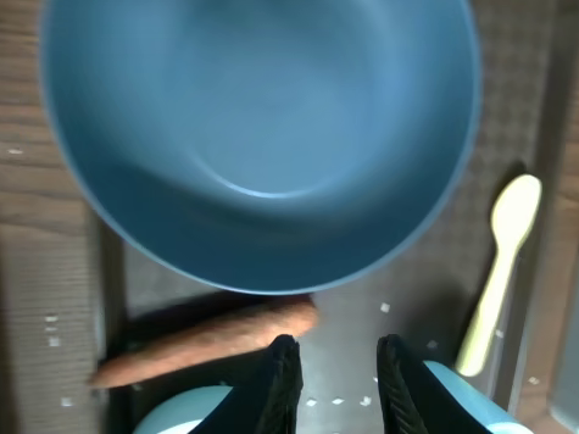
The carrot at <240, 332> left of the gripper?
Yes.
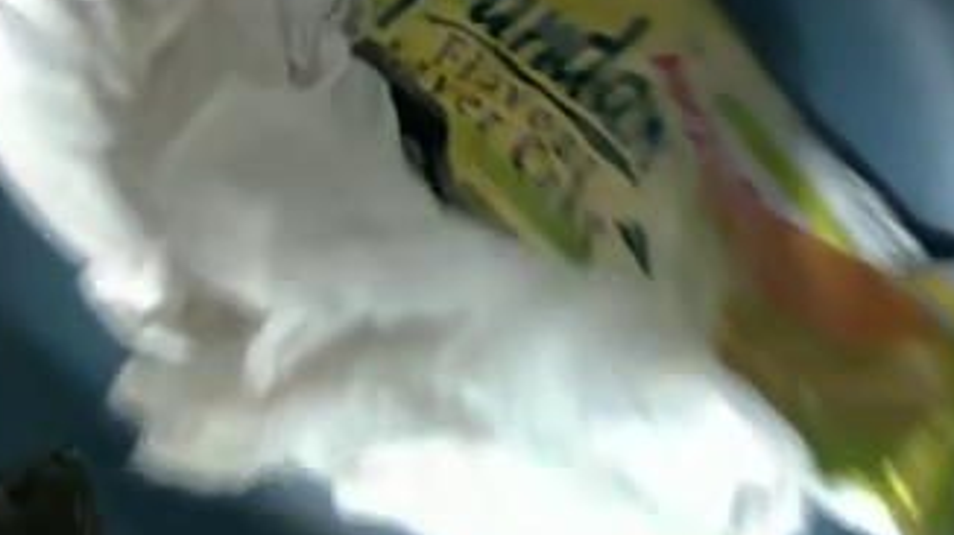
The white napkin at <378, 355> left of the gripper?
Yes.
